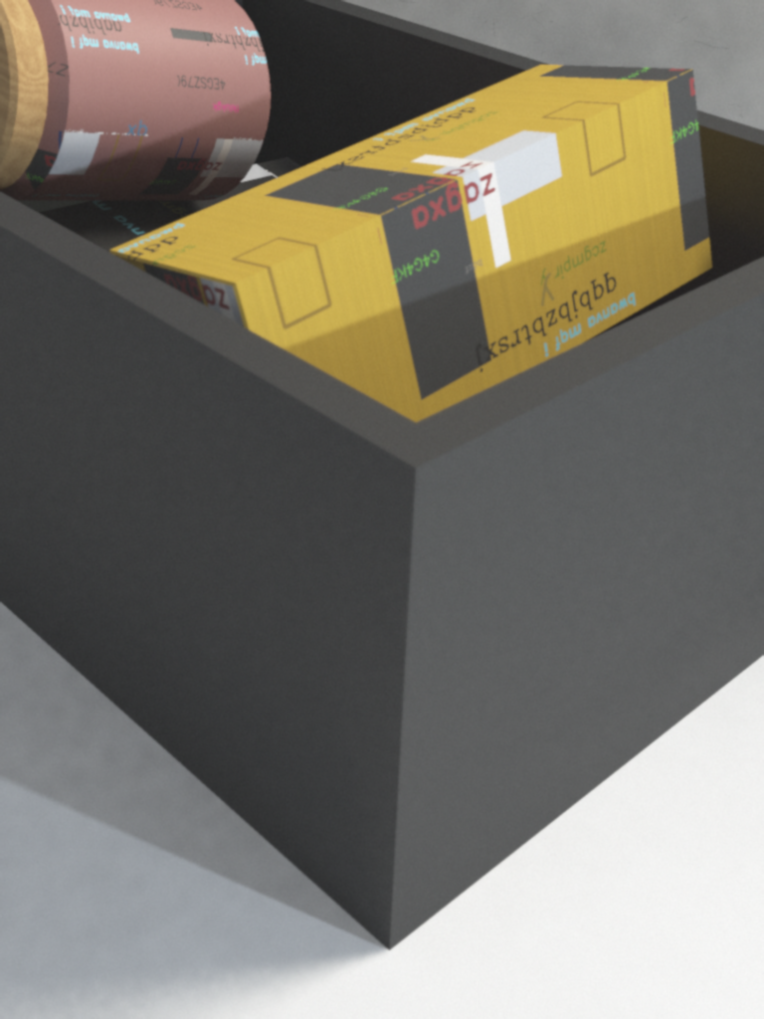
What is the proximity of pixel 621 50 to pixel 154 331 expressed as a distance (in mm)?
472

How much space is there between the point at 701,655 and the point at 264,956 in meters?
0.182

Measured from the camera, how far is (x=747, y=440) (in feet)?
1.355

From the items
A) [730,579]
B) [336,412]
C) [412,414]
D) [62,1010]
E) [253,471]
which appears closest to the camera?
[336,412]

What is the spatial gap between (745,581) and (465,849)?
5.61 inches

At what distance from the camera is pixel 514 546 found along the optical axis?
342 millimetres

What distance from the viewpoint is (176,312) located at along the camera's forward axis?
355mm

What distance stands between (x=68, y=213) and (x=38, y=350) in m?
0.134

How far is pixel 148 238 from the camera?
41.7 centimetres

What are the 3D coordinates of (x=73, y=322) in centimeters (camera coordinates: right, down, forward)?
(-9.0, -5.4, 38.9)

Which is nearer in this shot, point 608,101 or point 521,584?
point 521,584

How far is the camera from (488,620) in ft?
1.144

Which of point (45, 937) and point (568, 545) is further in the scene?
point (45, 937)

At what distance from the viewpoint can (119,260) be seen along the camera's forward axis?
1.251ft

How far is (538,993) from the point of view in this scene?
38.3cm

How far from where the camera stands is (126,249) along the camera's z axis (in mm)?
412

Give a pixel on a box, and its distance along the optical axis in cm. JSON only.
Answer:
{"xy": [461, 235], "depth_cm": 40.8}

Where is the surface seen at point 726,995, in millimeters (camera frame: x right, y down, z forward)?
(100, 140, 384)
